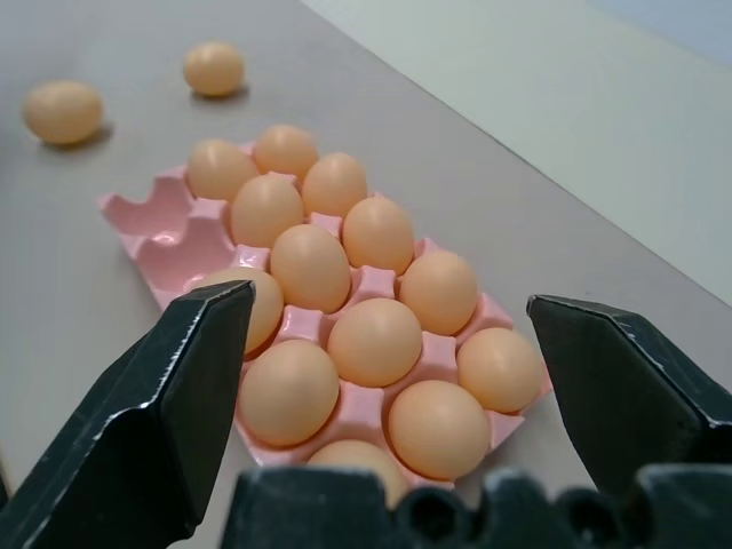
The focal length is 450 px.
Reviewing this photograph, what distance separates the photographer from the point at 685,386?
6.1 cm

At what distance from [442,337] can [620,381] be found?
0.14 metres

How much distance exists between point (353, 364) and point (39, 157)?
278mm

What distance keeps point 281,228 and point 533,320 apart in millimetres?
164

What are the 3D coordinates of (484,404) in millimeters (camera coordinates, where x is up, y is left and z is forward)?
(-57, -54, 197)

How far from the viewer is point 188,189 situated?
26.8 centimetres

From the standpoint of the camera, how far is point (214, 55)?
0.35 meters

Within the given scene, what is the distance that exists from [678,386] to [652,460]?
13mm

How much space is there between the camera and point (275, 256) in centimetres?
22.2

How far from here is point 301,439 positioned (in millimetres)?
179

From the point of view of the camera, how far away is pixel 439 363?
0.20 m

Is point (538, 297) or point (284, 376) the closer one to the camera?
point (538, 297)

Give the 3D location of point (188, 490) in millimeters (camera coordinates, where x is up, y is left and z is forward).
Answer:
(-31, 24, 63)

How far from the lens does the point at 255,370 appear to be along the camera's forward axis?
182 millimetres

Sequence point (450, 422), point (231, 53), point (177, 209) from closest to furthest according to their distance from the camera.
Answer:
point (450, 422)
point (177, 209)
point (231, 53)

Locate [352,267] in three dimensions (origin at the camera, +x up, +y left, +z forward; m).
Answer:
(0.003, 0.004, 0.242)

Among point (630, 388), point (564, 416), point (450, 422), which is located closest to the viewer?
point (630, 388)

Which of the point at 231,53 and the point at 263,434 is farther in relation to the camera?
the point at 231,53

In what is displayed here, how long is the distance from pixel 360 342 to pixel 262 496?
5.88 inches

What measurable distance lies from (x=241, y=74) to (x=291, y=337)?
270 millimetres

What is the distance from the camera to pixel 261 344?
8.07 inches

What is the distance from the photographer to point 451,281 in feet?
0.72

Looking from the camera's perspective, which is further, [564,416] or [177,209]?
[177,209]
